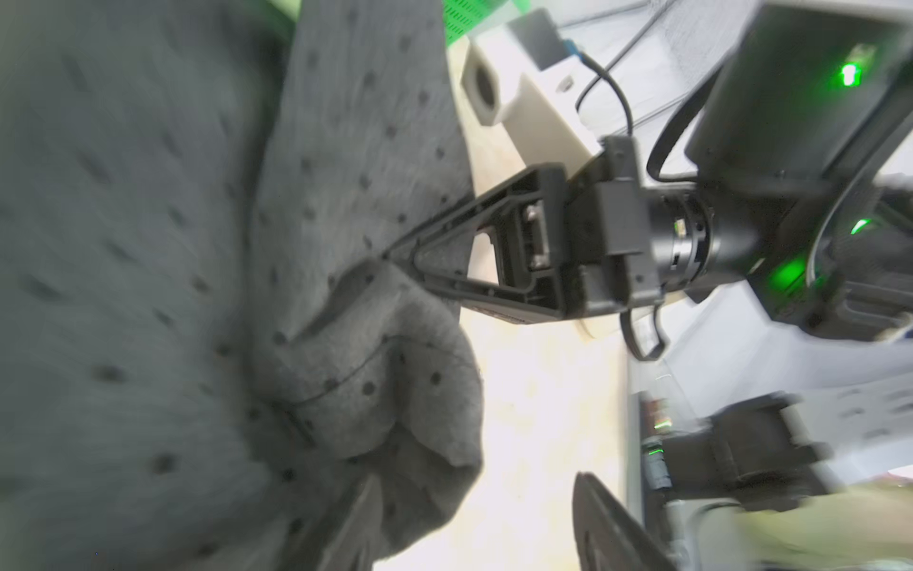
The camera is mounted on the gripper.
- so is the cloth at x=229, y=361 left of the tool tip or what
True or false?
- true
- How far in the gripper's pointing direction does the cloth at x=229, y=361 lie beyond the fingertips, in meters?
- 0.021m
